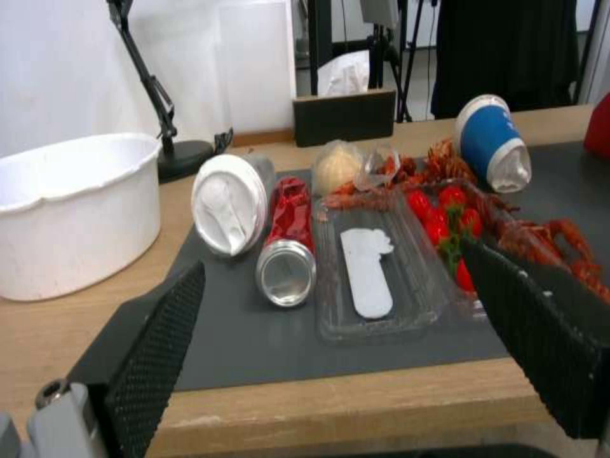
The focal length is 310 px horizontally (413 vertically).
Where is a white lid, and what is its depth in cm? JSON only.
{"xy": [229, 198], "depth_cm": 34.7}
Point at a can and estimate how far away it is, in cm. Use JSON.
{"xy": [488, 142], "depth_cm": 45.7}
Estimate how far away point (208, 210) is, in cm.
35.3
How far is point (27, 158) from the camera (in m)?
0.435
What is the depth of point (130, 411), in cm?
7.5
